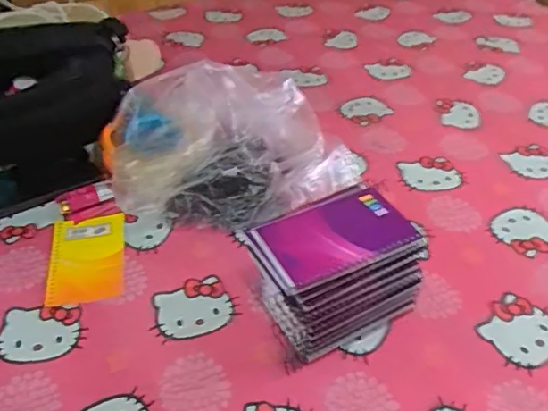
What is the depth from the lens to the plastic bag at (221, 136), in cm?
70.5
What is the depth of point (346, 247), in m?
0.476
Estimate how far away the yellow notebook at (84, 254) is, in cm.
61.0
